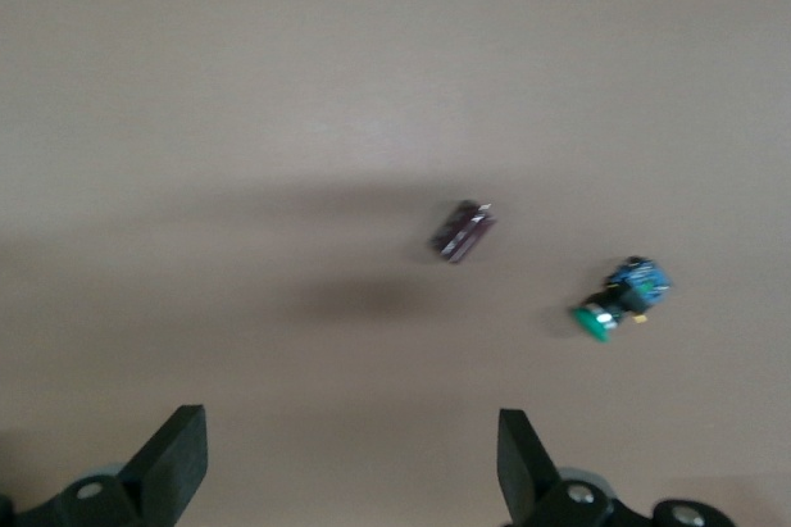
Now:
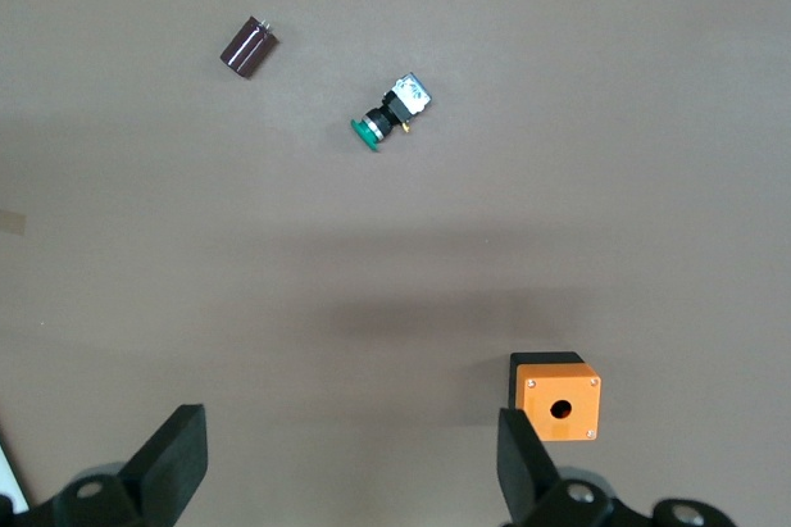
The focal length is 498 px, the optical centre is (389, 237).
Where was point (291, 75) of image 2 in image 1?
[505, 257]
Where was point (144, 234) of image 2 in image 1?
[327, 430]
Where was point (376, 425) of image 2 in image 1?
out of view
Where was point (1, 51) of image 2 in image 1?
[176, 238]
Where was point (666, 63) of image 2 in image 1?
out of view
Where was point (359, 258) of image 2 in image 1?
[568, 448]
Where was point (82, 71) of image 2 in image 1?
[266, 257]
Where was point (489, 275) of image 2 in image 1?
[710, 461]
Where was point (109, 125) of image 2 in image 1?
[294, 314]
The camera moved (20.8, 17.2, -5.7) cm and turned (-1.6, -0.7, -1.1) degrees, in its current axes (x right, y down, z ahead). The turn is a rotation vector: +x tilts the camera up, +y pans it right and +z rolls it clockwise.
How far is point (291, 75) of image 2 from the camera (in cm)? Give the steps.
Same point in image 1: (505, 257)
Lens distortion: small
Corrected for the turn = (505, 257) rotated by (1.6, 0.7, 1.1) degrees = (511, 245)
Parallax in x = 511 - 291 = 220 px
Pixels from centre = 511 - 389 = 122 px
Depth = (focal length · move right - pixels from centre · move ahead) / parallax = (498 · 20.8 - 122 · (-5.7)) / 220 = (10358.4 - (-695.4)) / 220 = 11053.8 / 220 = 50.2 cm
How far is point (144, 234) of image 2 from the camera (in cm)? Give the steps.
Same point in image 1: (327, 430)
Lens distortion: small
Corrected for the turn = (327, 430) rotated by (1.6, 0.7, 1.1) degrees = (330, 413)
Parallax in x = 330 - 144 = 186 px
Pixels from centre = 330 - 389 = -59 px
Depth = (focal length · move right - pixels from centre · move ahead) / parallax = (498 · 20.8 - (-59) · (-5.7)) / 186 = (10358.4 - 336.3) / 186 = 10022.1 / 186 = 53.9 cm
